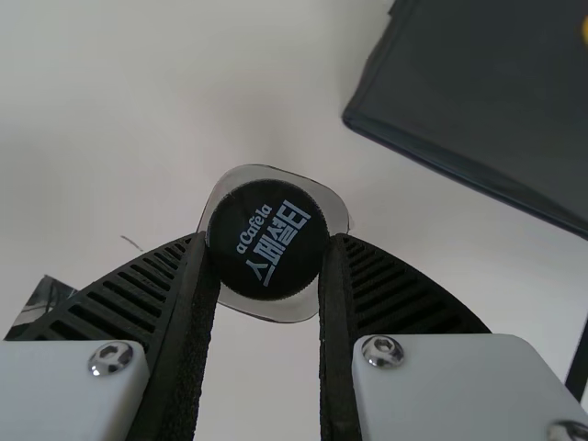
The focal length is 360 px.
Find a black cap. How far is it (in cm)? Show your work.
Location: (268, 231)
Edges: (245, 183), (290, 295)
Span in the image = sqrt((290 - 245)^2 + (295 - 183)^2) = 121 px
Real span ≈ 3.7 cm
Depth = focal length * real span / span in the image = 360 * 3.7 / 121 = 11.0 cm
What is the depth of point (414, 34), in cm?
20.9
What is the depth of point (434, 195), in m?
0.336
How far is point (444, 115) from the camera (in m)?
0.260
